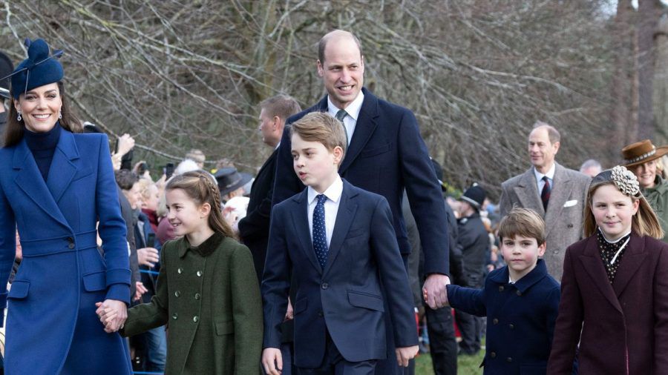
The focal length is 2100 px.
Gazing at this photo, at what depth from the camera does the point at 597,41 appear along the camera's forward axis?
42.2 metres

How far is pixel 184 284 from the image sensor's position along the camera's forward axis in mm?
10758

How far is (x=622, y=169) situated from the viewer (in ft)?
35.6

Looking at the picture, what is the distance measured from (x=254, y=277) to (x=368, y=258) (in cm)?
86

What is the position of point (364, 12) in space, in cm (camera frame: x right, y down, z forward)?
(44, -258, 3077)

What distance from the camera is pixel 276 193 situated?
11141mm

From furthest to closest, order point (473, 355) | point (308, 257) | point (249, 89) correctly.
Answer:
point (249, 89), point (473, 355), point (308, 257)

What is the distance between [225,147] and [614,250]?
49.2ft

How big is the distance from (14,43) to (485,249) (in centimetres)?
673

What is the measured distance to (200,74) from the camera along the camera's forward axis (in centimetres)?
2642

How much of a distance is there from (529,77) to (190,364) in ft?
81.2

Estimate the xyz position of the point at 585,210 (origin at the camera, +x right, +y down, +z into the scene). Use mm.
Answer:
(1377, 128, 11445)

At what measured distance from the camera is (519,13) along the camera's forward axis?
37.4 m

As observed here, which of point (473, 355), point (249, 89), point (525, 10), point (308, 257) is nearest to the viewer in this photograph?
point (308, 257)

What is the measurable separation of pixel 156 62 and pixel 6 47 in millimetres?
2154

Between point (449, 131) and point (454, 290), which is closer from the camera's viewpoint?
point (454, 290)

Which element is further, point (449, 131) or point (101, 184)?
point (449, 131)

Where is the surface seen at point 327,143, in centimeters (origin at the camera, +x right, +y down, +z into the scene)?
(-3, -21, 1005)

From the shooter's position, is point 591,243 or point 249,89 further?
point 249,89

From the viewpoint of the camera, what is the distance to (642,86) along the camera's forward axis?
48.7 metres

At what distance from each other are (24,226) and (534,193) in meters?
7.12

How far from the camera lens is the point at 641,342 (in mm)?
10383

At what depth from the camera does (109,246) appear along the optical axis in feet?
34.2
